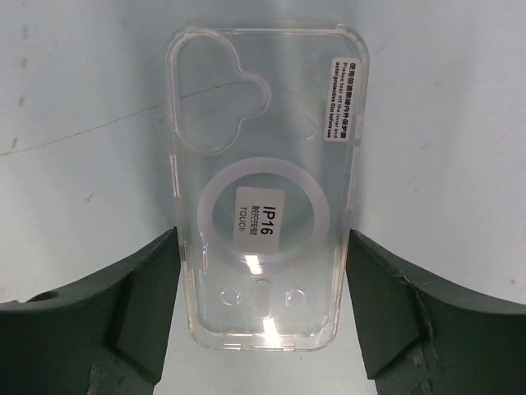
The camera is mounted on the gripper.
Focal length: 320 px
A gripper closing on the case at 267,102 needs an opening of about 76 mm.
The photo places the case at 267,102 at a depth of 125 mm.
